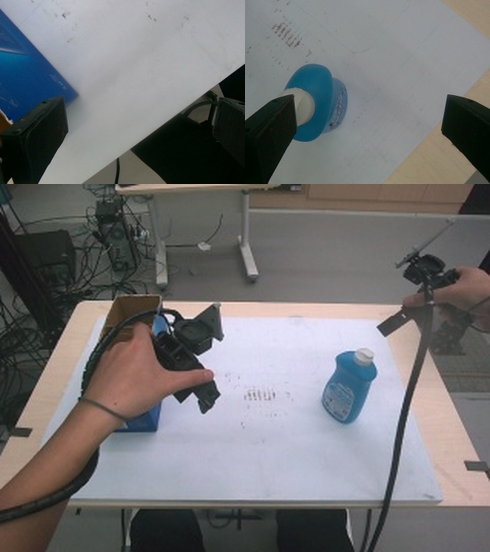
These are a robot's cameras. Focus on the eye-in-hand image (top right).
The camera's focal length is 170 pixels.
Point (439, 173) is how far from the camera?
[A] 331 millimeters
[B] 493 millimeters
A
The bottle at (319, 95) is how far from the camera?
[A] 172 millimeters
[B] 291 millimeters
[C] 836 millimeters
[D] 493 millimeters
A
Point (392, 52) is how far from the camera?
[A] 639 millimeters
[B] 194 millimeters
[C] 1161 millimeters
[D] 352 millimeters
D
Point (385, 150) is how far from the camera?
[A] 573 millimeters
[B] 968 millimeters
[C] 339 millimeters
C
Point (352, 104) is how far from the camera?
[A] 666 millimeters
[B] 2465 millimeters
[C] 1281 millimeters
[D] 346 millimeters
D
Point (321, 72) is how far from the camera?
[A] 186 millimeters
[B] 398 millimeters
A
